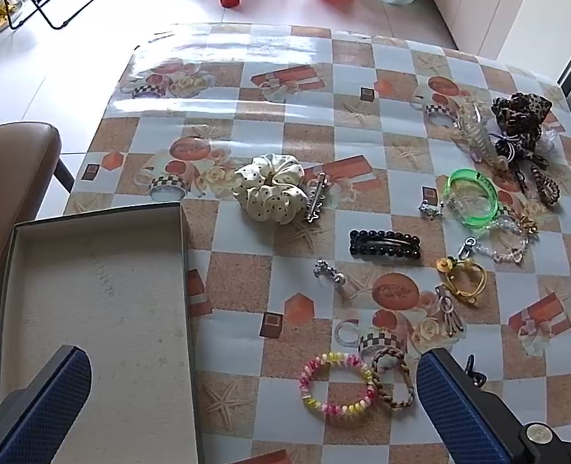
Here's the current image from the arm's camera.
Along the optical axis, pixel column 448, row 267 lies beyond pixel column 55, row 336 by 55 millimetres.
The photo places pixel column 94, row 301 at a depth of 375 millimetres.
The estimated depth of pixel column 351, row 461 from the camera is 320 millimetres.
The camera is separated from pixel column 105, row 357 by 349 millimetres.
